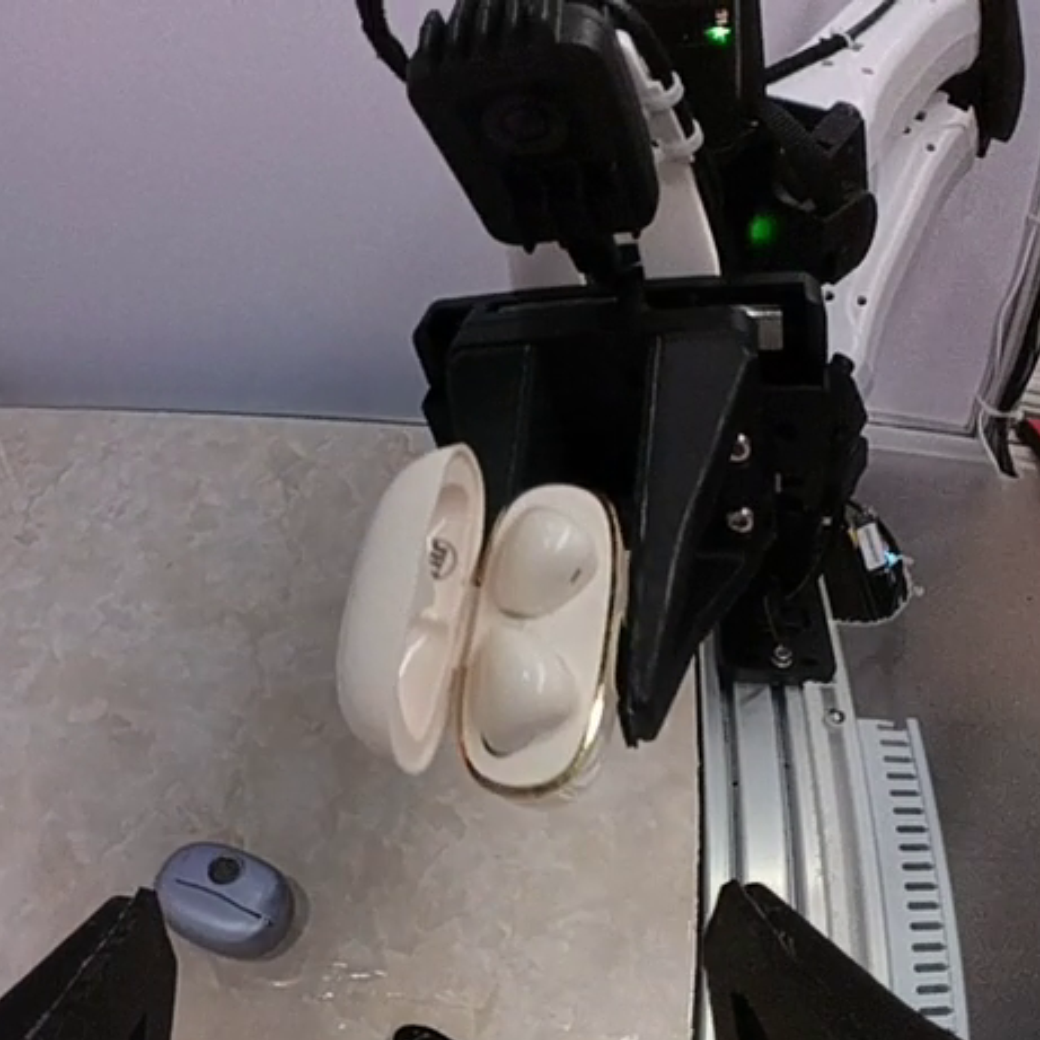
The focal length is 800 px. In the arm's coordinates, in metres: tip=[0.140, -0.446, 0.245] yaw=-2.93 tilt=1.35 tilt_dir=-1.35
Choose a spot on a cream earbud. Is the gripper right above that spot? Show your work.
Cream earbud: pixel (547, 558)
Spot straight below the gripper: below the image
Offset right in the image ≈ 0.020 m
Offset up in the image ≈ 0.053 m
Image right, in the arm's axes = (cos(yaw), sin(yaw)) = (cos(-2.93), sin(-2.93)) = (-0.978, -0.210)
Image up, in the arm's axes = (-sin(yaw), cos(yaw)) = (0.210, -0.978)
Move = offset right · image right + offset up · image up = 0.020 · (-0.978, -0.210) + 0.053 · (0.210, -0.978) = (-0.008, -0.056) m
Goal = tip + move = (0.140, -0.446) + (-0.008, -0.056) = (0.132, -0.502) m
Distance to move = √((-0.008)² + (-0.056)²) = 0.057 m
Lined up (within 0.02 m)? 0.057 ≥ 0.02, so no
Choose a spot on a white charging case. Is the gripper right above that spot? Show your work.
White charging case: pixel (420, 614)
Spot straight below the gripper: below the image
Offset right in the image ≈ -0.001 m
Offset up in the image ≈ 0.045 m
Image right, in the arm's axes = (cos(yaw), sin(yaw)) = (cos(-2.93), sin(-2.93)) = (-0.978, -0.210)
Image up, in the arm's axes = (-sin(yaw), cos(yaw)) = (0.210, -0.978)
Move = offset right · image right + offset up · image up = -0.001 · (-0.978, -0.210) + 0.045 · (0.210, -0.978) = (0.010, -0.044) m
Goal = tip + move = (0.140, -0.446) + (0.010, -0.044) = (0.150, -0.490) m
Distance to move = √(0.010² + (-0.044)²) = 0.045 m
Lined up (within 0.02 m)? 0.045 ≥ 0.02, so no
